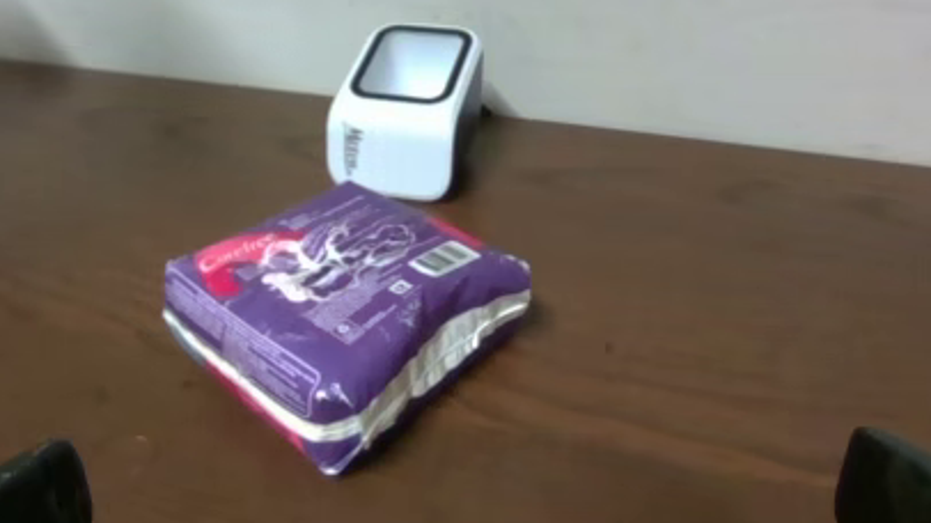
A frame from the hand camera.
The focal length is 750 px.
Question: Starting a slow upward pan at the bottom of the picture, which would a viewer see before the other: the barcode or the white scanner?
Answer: the barcode

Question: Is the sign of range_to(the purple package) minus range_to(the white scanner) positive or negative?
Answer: negative

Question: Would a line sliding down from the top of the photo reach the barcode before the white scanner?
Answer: no

